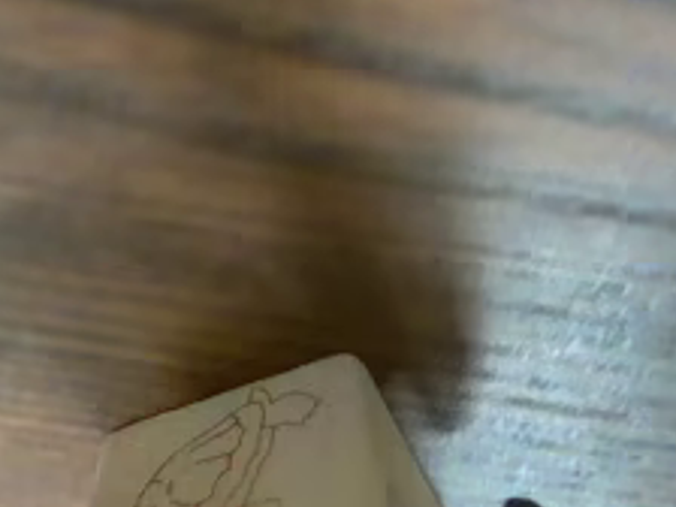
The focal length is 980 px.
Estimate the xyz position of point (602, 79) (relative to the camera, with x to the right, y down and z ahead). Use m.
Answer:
(0.022, -0.015, 0.086)

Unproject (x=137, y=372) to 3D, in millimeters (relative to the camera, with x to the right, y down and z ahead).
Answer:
(-21, 12, 102)

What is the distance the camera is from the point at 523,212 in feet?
0.306

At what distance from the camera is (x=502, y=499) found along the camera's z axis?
0.113 m

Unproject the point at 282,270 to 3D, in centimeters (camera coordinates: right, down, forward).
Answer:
(-0.6, 0.2, 9.5)

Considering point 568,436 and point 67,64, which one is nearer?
point 67,64

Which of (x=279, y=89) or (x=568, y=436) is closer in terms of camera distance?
(x=279, y=89)

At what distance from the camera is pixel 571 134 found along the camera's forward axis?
8.9 centimetres

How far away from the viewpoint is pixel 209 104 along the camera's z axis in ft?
0.281

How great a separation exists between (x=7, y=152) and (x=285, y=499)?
0.132ft

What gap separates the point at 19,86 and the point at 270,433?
0.131ft

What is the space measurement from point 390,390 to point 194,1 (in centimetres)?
4.6

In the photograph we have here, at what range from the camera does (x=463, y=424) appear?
107 millimetres

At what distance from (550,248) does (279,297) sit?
26 mm

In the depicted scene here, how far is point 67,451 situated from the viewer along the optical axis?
10.7 cm

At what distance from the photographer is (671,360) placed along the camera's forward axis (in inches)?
4.06

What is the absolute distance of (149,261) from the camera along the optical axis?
94 mm

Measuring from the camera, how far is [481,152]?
0.090 metres

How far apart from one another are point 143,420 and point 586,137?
5.3 centimetres
